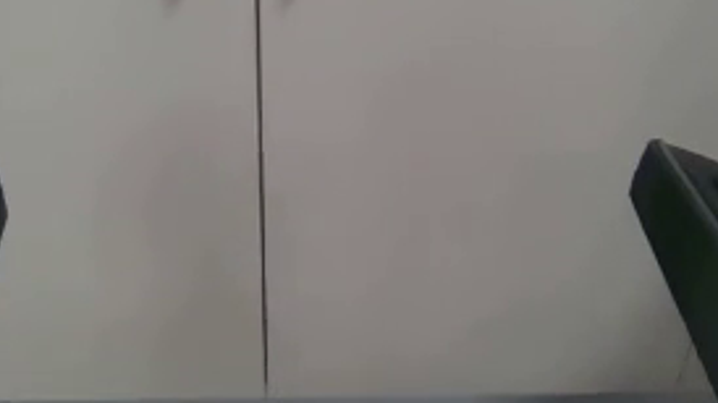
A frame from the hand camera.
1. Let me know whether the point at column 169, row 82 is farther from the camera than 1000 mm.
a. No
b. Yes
a
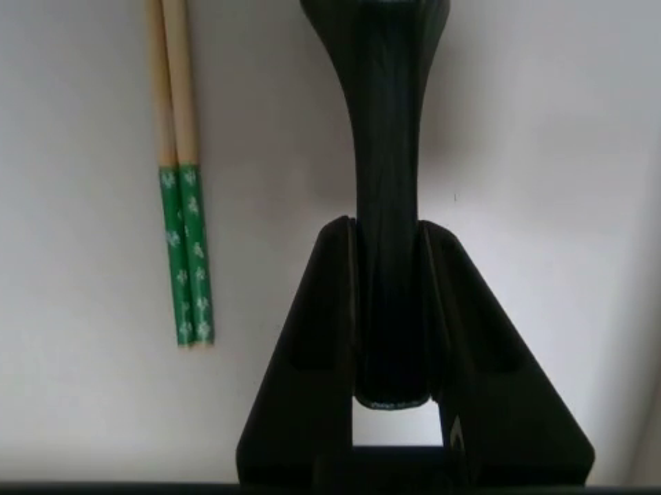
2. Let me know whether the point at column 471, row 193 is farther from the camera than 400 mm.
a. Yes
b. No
b
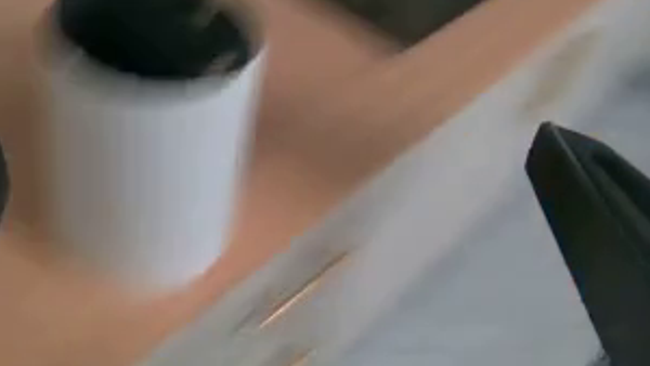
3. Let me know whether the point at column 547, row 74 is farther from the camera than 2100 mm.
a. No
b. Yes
a
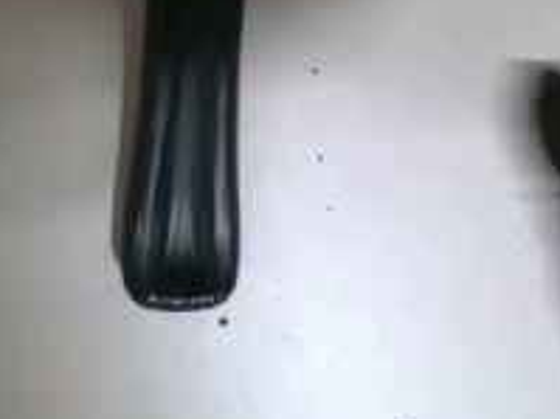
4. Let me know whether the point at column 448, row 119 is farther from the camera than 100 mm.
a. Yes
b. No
a
